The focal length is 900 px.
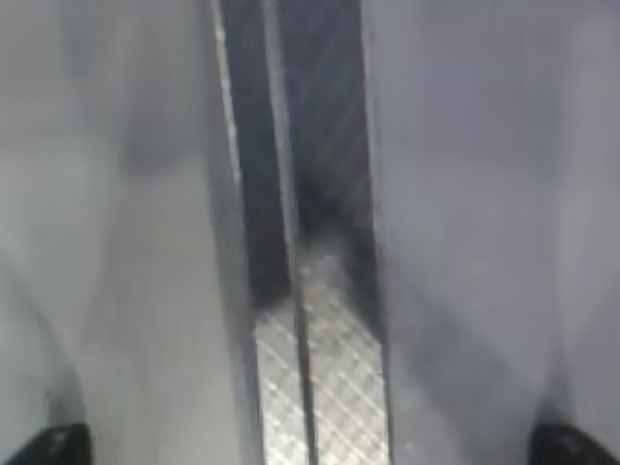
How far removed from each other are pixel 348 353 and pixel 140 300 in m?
0.03

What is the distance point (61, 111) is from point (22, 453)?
0.134 feet

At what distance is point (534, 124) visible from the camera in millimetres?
110

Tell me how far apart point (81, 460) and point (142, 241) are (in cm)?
2.8

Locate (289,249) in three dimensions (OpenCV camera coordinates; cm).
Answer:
(-0.2, 0.2, 11.0)

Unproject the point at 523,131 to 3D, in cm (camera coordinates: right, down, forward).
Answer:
(2.6, -1.2, 11.0)

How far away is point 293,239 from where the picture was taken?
110 millimetres

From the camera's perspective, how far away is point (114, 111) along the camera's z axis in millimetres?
109

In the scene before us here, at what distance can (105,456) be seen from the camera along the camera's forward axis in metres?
0.12

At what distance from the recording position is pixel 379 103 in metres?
0.11

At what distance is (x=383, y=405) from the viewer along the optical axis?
0.12 meters

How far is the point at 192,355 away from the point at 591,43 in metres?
0.06

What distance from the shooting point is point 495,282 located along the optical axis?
116 millimetres

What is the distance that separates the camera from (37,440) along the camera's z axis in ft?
0.36

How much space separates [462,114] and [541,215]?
0.02 meters

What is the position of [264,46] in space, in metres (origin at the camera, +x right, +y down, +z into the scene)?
(-0.005, -0.021, 0.102)

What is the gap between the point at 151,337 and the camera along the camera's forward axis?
120 mm

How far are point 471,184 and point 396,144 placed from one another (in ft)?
0.04
